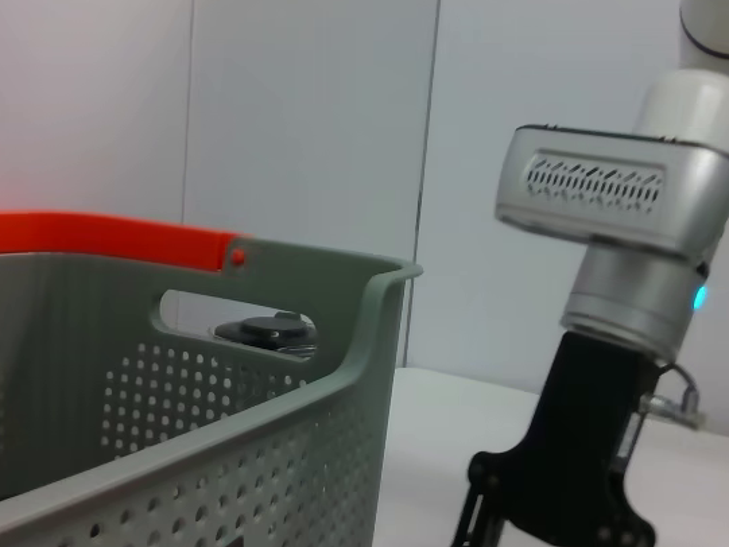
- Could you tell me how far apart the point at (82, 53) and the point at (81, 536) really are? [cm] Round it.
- roughly 36 cm
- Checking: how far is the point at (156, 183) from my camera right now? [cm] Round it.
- roughly 57 cm
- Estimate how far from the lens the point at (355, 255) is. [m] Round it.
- roughly 0.42 m
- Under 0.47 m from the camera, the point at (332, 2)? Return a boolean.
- false
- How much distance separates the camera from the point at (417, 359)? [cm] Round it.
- roughly 95 cm
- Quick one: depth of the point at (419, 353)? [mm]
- roughly 944 mm
